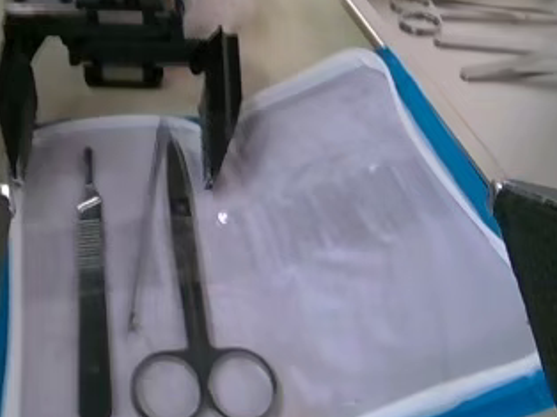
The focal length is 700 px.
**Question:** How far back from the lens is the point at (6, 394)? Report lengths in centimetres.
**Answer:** Looks like 21.0 centimetres.

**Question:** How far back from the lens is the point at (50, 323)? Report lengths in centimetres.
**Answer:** Looks like 22.6 centimetres.

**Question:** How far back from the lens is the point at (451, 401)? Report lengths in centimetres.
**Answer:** Looks like 21.9 centimetres.

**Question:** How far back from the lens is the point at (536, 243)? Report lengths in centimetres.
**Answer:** Looks like 9.4 centimetres.

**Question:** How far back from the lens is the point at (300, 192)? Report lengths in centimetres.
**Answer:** Looks like 27.9 centimetres.

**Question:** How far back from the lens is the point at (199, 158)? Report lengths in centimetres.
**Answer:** Looks like 29.2 centimetres.

